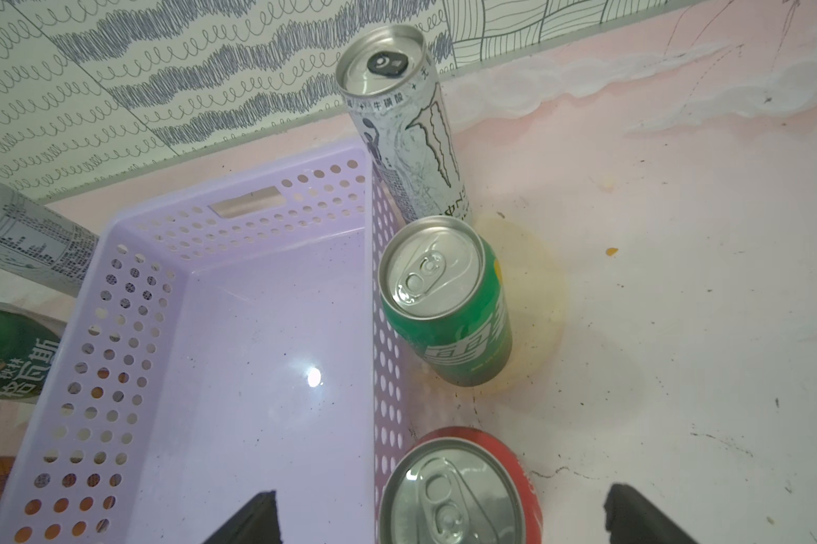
For the fingertips, which is closer: the green can @ (445,305) or the lavender basket @ (106,381)? green can
Work out how much the end effector should move sideways and vertically to point at the red can @ (459,527). In metres, please. Count right and down as positive. [0.006, 0.035]
After a 0.007 m push forward along its pointing axis, is the end effector still shy of the red can @ (459,527)? Yes or no? Yes
